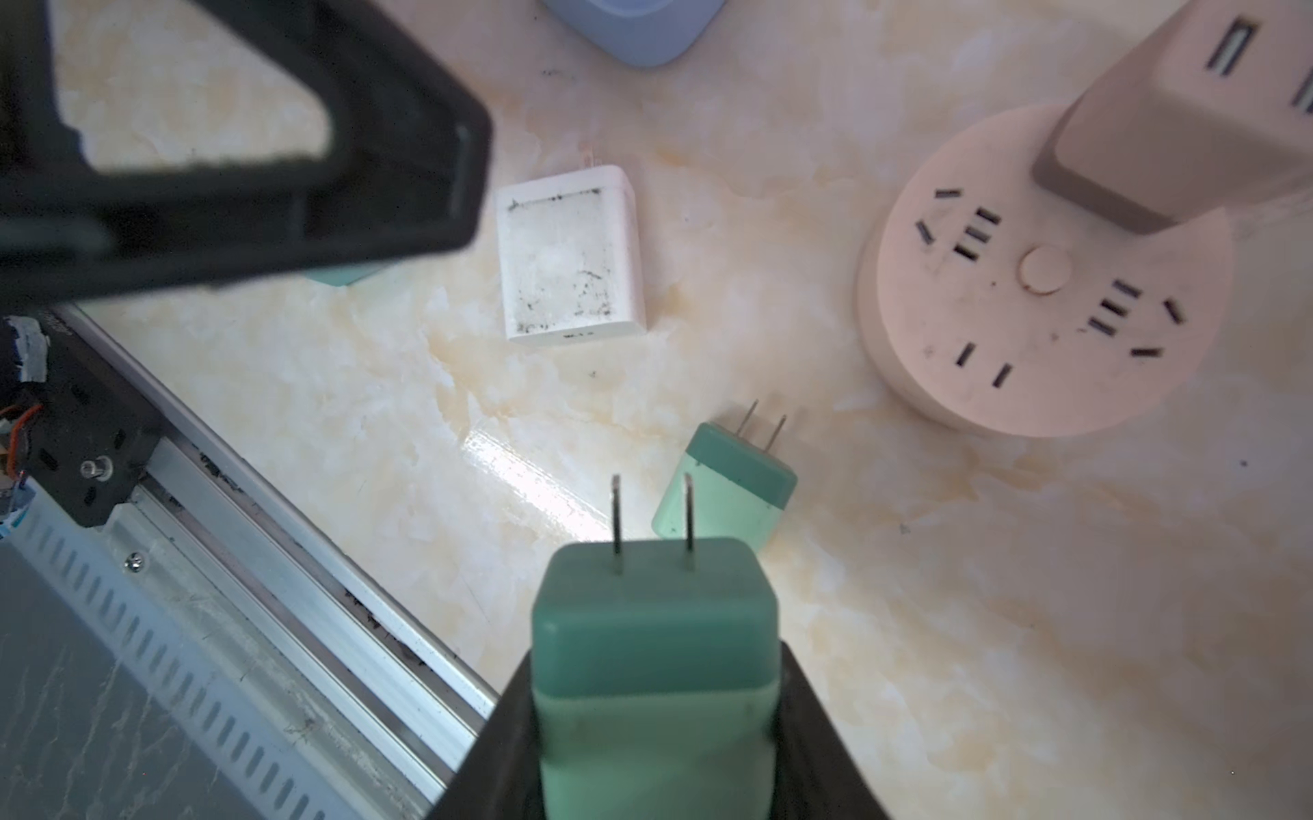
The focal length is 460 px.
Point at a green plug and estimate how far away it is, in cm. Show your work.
Position in the image: (745, 482)
Opposite edges: (682, 457), (784, 506)
Size in pixels = √((784 - 682)² + (506 - 457)²) = 113 px
Actual size ≈ 4.0 cm
Depth = focal length · actual size / size in pixels = 460 · 4.0 / 113 = 16.3 cm
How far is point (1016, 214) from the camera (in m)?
0.15
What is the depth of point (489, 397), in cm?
21.6
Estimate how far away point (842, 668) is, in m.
0.19
